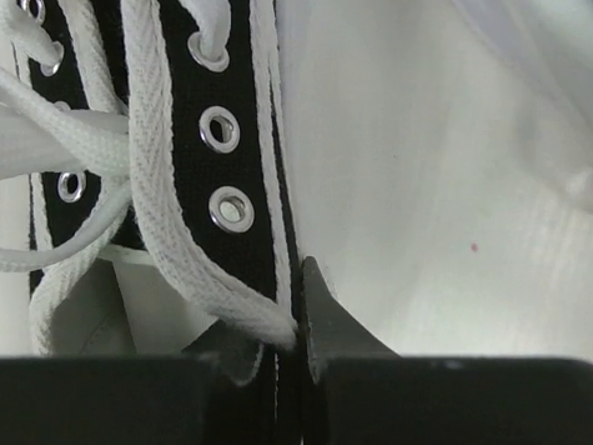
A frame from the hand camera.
Along the viewing direction, how far away is the point at (x=551, y=233)?
196 millimetres

Which is at a greater distance from the camera, the point at (x=425, y=83) or the point at (x=95, y=225)?
The point at (x=425, y=83)

Has the point at (x=581, y=424) got more than 72 millimetres of space between it and the camera? Answer yes or no.
No

How far away does the point at (x=205, y=196) sit from the point where this was shot?
105 millimetres

